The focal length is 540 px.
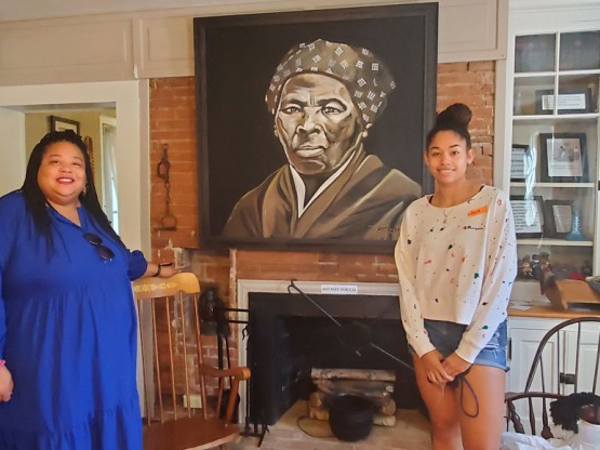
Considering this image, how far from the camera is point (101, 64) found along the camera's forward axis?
9.62 ft

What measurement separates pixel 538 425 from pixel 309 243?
1469 millimetres

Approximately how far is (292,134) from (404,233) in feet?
3.45

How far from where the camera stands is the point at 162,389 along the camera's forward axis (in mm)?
3028

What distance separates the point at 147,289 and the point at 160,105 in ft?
3.78

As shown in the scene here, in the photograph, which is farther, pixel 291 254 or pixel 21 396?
pixel 291 254

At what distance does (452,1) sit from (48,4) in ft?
6.72

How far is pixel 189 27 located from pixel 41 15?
0.86 m

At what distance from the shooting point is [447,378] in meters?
1.74

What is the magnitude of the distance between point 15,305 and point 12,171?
188cm

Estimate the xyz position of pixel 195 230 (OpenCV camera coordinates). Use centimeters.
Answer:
(-57, 3, 292)

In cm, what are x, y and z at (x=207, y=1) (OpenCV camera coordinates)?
(-48, -114, 274)

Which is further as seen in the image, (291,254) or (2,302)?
(291,254)

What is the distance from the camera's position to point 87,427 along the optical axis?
64.7 inches

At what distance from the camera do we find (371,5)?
263 centimetres

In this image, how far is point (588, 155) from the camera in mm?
2955

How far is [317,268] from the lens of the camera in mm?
2799

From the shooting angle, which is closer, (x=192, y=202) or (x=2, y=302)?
(x=2, y=302)

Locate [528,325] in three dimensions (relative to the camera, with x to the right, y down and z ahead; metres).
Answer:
(1.12, 0.49, 2.70)

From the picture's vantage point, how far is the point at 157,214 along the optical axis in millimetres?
2957

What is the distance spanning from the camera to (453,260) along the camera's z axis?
68.2 inches
